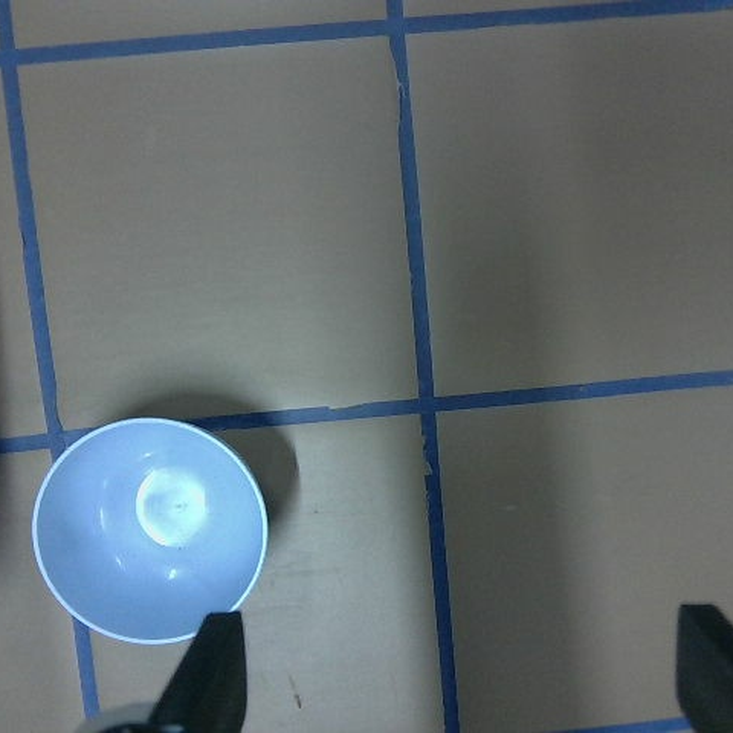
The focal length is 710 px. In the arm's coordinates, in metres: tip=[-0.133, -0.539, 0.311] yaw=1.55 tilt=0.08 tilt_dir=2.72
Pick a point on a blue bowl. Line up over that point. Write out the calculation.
Blue bowl: at (150, 523)
Going straight down, the gripper lands at: (409, 439)
Gap right in the picture ~ -0.173 m
Gap up in the picture ~ -0.052 m
Picture right, in the arm's axes = (cos(yaw), sin(yaw)) = (cos(1.55), sin(1.55)) = (0.021, 1.000)
Picture up, in the arm's axes = (-sin(yaw), cos(yaw)) = (-1.000, 0.021)
Move = gap right * picture right + gap up * picture up = -0.173 * (0.021, 1.000) + (-0.052) * (-1.000, 0.021) = (0.048, -0.174) m
New position = tip + move = (-0.133, -0.539) + (0.048, -0.174) = (-0.085, -0.713) m
Distance to move = sqrt(0.048**2 + (-0.174)**2) = 0.180 m
Lined up before the move (within 0.02 m)? 0.180 >= 0.02, so no
